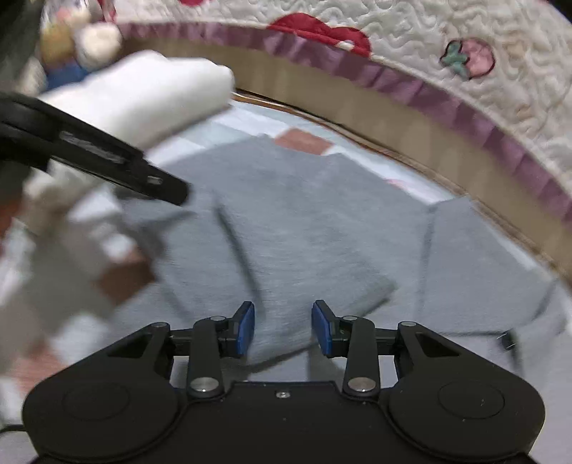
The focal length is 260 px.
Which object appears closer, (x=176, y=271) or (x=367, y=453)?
(x=367, y=453)

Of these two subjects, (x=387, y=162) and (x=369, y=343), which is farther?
(x=387, y=162)

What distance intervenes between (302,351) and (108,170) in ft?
0.474

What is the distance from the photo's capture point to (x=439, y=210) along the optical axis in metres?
0.266

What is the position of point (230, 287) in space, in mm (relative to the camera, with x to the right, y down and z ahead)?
(-33, 25, 171)

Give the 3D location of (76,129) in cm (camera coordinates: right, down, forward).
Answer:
(-9.5, -5.6, 8.8)

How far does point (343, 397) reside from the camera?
5.5 centimetres

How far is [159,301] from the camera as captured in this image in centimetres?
17.6

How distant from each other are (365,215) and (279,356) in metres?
0.167

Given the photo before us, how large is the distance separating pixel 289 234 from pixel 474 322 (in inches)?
6.94

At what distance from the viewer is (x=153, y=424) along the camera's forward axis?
0.042 m

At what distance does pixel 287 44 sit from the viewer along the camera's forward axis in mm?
335

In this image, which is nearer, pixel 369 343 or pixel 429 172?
pixel 369 343

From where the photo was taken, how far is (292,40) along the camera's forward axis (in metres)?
0.325

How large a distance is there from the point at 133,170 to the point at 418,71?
0.364 metres

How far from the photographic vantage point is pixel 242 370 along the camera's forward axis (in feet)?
0.455

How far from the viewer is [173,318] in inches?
6.57
